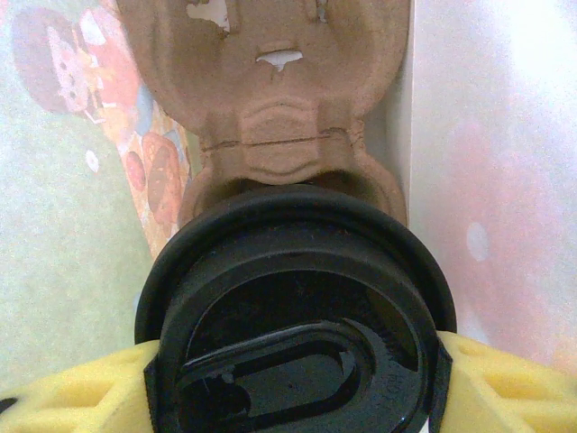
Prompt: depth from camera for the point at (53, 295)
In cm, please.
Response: 9.2 cm

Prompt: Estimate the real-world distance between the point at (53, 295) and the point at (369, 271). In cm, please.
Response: 8.2 cm

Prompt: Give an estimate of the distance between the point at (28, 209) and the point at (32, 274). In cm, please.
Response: 1.6 cm

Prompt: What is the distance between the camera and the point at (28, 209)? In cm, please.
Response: 8.7 cm

